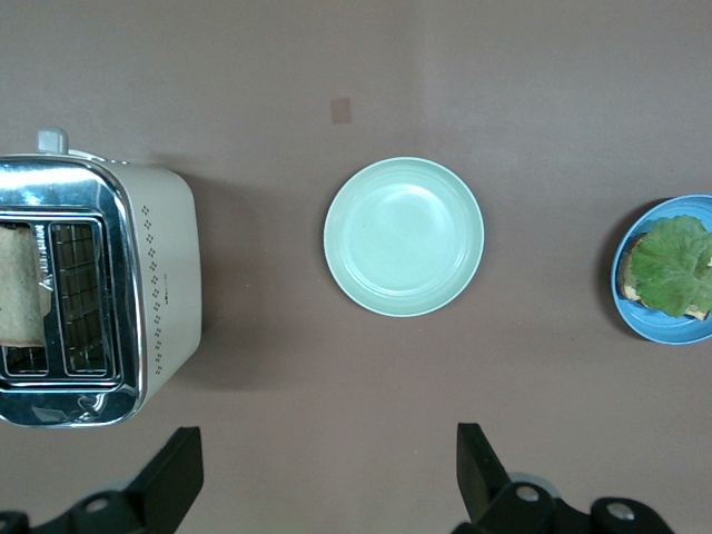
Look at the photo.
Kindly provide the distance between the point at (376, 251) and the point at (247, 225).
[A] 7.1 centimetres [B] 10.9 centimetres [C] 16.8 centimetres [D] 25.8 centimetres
C
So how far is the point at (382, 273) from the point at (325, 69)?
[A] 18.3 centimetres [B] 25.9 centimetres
B
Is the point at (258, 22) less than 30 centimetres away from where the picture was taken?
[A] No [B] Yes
A
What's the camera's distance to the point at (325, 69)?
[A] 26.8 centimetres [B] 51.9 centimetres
B
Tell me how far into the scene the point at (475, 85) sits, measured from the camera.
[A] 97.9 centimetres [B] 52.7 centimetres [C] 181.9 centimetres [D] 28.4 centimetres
B
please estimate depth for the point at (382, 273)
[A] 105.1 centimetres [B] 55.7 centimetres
B
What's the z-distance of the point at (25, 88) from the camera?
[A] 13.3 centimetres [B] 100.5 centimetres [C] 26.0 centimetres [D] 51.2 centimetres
D
